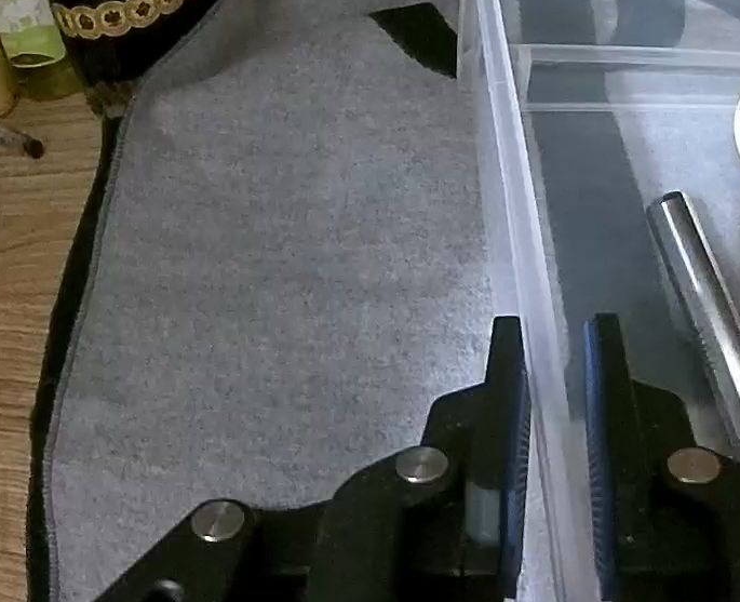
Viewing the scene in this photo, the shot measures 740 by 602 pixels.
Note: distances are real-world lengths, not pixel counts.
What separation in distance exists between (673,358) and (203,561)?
0.500 ft

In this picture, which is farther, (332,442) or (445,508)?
(332,442)

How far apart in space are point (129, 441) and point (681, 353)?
0.542 feet

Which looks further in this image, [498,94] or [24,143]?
[24,143]

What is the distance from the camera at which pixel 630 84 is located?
0.748 feet

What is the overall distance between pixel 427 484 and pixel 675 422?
0.121 ft

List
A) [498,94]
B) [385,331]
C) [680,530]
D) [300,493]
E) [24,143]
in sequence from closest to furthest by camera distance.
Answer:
1. [680,530]
2. [498,94]
3. [300,493]
4. [385,331]
5. [24,143]

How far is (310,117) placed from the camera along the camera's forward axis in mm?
237

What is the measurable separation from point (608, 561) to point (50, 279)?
8.65 inches

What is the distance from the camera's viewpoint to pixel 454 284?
0.662ft

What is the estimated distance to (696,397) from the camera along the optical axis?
17.2cm

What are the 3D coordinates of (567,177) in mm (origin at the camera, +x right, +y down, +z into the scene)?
(67, -42, 216)

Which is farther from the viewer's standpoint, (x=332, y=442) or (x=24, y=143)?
(x=24, y=143)

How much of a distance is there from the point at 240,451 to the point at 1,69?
21.0 cm

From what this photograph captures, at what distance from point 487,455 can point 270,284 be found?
13.1 cm

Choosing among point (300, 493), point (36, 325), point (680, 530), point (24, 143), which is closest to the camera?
point (680, 530)

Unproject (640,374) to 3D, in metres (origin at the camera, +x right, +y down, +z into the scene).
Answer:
(0.076, 0.023, 0.178)

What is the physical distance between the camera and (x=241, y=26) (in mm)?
245

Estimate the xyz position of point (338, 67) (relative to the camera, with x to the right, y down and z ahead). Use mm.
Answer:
(-15, -88, 246)

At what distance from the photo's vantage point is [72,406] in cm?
19.5

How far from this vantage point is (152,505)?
17.7 centimetres

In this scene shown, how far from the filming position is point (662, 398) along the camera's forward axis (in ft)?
0.303

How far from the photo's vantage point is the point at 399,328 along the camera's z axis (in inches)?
7.75
